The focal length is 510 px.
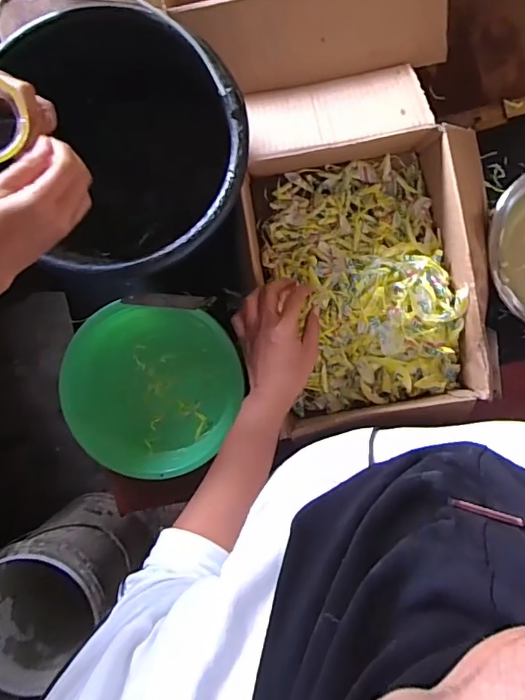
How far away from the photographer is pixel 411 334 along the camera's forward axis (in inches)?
25.04

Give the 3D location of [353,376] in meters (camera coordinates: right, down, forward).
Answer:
(0.126, 0.034, 0.697)

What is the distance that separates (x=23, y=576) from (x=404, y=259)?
1.19 meters

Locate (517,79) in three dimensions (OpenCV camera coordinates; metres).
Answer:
(0.364, -0.385, 0.668)

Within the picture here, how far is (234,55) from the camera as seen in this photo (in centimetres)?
59.2

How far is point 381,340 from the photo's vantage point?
651 millimetres

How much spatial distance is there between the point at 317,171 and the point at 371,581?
56.5 cm

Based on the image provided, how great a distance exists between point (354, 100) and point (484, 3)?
0.28 meters

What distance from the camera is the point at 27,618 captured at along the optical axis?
1336mm

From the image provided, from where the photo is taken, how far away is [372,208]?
0.68m

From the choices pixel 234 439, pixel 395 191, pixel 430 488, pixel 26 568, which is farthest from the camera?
pixel 26 568

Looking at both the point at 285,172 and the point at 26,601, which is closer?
the point at 285,172

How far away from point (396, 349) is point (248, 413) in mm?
224

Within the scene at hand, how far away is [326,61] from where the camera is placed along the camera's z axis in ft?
1.97

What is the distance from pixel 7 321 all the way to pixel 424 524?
1.22 m

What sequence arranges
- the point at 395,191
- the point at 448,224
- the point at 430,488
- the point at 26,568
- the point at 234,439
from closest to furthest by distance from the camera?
the point at 430,488, the point at 234,439, the point at 448,224, the point at 395,191, the point at 26,568

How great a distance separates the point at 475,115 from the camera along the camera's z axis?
685 mm

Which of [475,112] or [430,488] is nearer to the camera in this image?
[430,488]

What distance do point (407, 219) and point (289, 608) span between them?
0.54 metres

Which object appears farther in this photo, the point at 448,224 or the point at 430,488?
the point at 448,224

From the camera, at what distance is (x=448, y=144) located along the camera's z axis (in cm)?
55.8

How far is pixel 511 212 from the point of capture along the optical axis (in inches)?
25.71

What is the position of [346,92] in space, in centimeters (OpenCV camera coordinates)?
(10.6, -32.5, 60.4)
